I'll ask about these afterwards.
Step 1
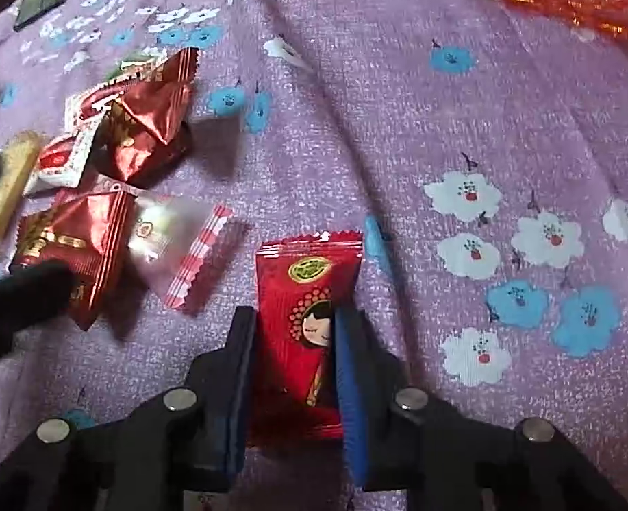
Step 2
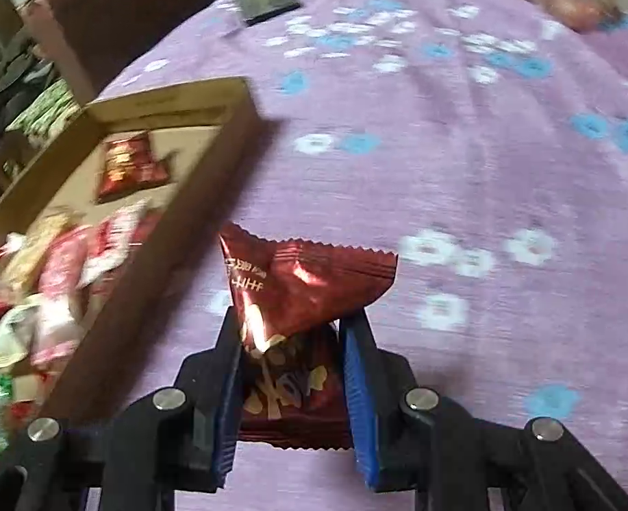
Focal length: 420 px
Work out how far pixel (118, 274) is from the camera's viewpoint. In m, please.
Approximately 0.193 m
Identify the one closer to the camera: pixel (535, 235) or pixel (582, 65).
Pixel (535, 235)
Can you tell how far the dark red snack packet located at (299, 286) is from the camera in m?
Approximately 0.113 m
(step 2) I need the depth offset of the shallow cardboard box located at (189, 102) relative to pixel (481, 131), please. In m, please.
Approximately 0.079 m
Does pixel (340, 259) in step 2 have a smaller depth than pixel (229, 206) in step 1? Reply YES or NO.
YES
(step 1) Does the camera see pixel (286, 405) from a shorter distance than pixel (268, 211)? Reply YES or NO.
YES
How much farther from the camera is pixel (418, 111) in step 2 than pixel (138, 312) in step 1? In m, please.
0.107 m
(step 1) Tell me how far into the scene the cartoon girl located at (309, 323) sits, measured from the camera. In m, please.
Approximately 0.117 m
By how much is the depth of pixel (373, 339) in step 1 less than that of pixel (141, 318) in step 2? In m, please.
0.108 m
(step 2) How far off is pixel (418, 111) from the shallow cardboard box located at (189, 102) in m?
Approximately 0.179 m
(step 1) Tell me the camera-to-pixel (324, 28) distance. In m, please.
Approximately 0.213 m
